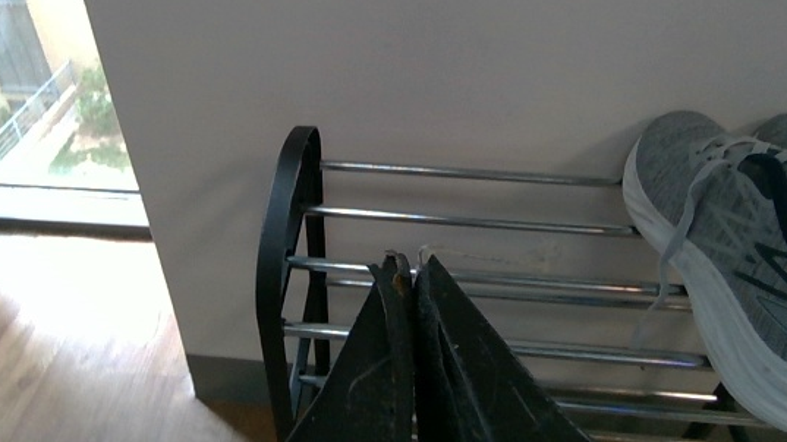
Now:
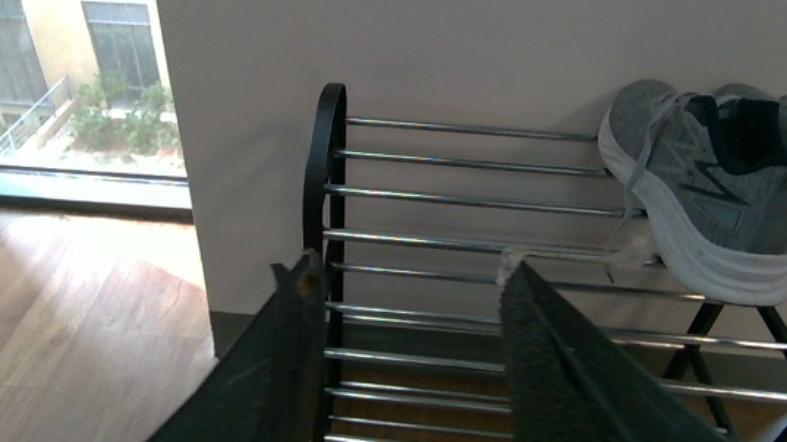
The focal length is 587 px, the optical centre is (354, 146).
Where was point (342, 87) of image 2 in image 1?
[312, 130]
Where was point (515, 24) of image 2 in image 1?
[520, 50]
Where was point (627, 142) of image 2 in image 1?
[661, 199]
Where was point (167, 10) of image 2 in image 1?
[106, 40]
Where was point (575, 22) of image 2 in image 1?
[593, 48]
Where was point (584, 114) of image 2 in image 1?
[603, 149]
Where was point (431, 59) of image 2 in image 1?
[421, 91]
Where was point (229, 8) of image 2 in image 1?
[178, 36]
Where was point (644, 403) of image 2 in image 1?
on the gripper
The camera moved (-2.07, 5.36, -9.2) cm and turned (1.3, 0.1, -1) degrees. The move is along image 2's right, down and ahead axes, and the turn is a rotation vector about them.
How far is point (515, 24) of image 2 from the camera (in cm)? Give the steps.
In image 1: (520, 50)
Lens distortion: small
With the camera's turn undone = (520, 50) rotated by (-1.3, -0.1, 1) degrees = (520, 67)
Parallax in y = 67 − 24 = 43 px
Pixels from centre = 67 − 146 = -79 px
Depth = (focal length × move down − pixels from centre × move ahead) ÷ parallax = (587 × 5.36 − (-79) × (-9.2)) ÷ 43 = (3146.32 − 726.8) ÷ 43 = 2419.52 ÷ 43 = 56.3 cm
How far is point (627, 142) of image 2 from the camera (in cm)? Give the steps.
In image 1: (661, 199)
Lens distortion: small
With the camera's turn undone = (661, 199) rotated by (-1.3, -0.1, 1) degrees = (659, 218)
Parallax in y = 218 − 142 = 76 px
Pixels from centre = 218 − 146 = 72 px
Depth = (focal length × move down − pixels from centre × move ahead) ÷ parallax = (587 × 5.36 − 72 × (-9.2)) ÷ 76 = (3146.32 − (-662.4)) ÷ 76 = 3808.72 ÷ 76 = 50.1 cm
